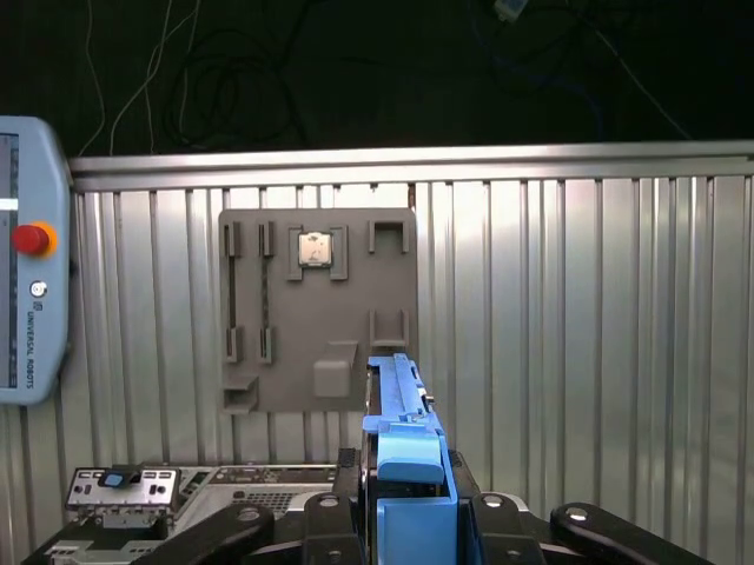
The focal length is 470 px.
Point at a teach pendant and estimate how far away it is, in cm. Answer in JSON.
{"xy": [30, 296], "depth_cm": 47.2}
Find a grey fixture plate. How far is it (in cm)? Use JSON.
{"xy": [316, 308], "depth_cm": 49.4}
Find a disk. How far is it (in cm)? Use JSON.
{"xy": [401, 414], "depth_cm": 14.7}
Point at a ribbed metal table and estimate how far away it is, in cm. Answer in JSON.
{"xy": [589, 331], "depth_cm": 50.6}
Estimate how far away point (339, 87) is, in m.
1.318
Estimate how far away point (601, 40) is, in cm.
129.7
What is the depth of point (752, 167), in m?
0.493
